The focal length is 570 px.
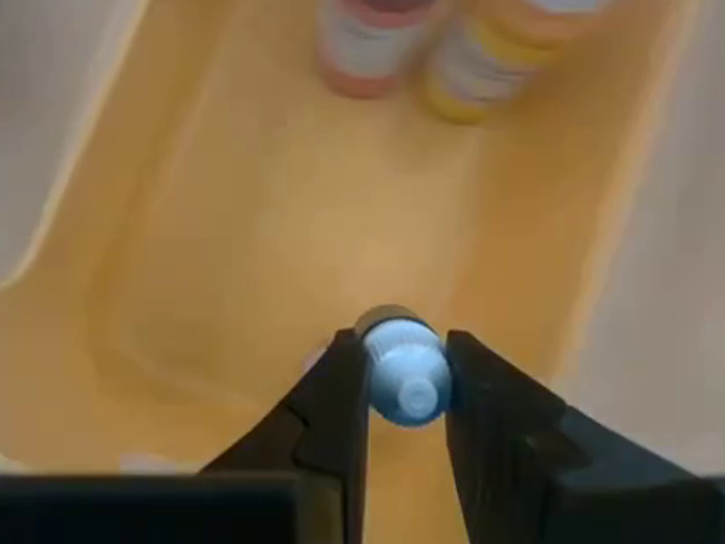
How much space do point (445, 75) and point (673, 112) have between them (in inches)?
4.26

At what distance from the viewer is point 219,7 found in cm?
20.0

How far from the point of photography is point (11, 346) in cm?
14.2

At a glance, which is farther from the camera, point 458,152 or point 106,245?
point 458,152

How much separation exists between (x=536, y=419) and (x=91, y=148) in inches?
5.46

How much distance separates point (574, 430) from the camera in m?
0.068

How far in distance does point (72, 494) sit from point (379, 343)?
67 millimetres

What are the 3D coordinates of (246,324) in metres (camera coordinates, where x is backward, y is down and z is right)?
(-0.201, 0.019, -0.042)

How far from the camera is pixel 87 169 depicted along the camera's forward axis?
15.7 centimetres

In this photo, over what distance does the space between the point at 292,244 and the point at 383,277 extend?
35mm

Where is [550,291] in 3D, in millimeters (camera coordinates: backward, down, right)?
(-163, 5, 54)

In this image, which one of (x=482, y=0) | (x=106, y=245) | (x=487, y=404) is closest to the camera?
(x=487, y=404)

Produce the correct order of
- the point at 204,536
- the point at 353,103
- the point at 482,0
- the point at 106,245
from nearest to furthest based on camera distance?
the point at 204,536 → the point at 482,0 → the point at 106,245 → the point at 353,103

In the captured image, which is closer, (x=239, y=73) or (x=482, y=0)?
(x=482, y=0)

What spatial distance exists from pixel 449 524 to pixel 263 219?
117 mm

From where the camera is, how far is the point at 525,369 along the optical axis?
6.27 inches

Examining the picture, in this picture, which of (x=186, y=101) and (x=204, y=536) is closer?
(x=204, y=536)

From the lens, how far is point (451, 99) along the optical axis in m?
0.196

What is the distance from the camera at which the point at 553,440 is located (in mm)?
66

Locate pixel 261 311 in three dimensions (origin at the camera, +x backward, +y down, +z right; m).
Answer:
(-0.202, 0.014, -0.036)

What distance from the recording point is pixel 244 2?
8.07 inches

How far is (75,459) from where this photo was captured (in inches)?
5.15

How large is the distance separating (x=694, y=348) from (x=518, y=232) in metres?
0.096
